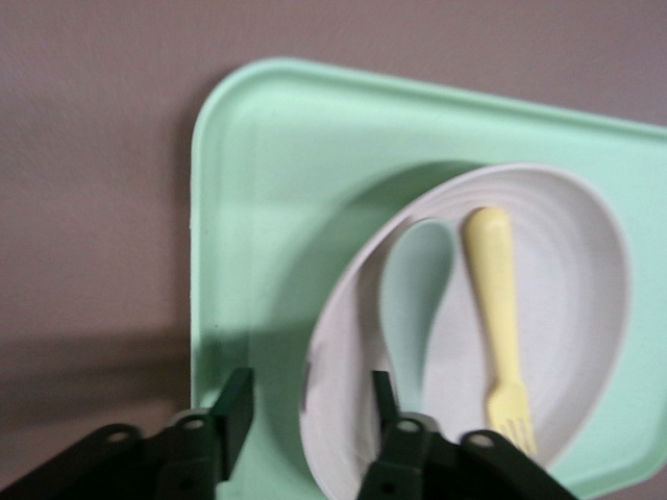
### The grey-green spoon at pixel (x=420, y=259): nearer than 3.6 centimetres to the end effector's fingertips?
No

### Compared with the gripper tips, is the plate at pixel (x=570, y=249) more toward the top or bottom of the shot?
Top

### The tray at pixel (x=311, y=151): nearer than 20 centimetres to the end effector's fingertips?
Yes

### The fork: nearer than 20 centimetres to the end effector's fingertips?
Yes

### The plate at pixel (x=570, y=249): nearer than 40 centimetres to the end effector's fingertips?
Yes

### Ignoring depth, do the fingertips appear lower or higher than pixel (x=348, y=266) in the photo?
Lower

